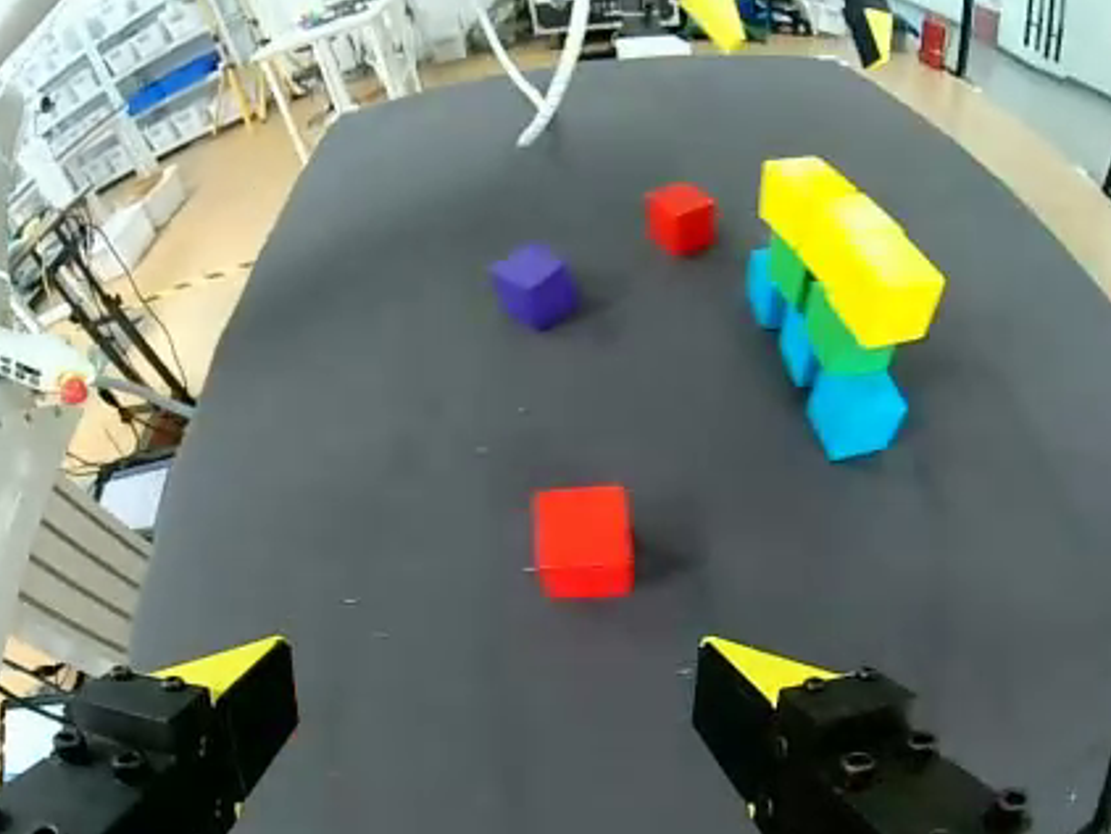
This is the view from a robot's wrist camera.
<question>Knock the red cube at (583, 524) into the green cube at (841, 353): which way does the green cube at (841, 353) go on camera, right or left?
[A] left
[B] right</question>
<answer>[B]</answer>
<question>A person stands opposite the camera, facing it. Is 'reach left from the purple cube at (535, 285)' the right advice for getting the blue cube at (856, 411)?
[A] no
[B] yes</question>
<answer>[B]</answer>
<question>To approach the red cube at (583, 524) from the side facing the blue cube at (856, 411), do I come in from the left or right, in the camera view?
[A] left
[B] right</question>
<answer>[B]</answer>
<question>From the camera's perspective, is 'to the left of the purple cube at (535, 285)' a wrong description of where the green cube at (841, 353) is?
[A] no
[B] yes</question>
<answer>[B]</answer>
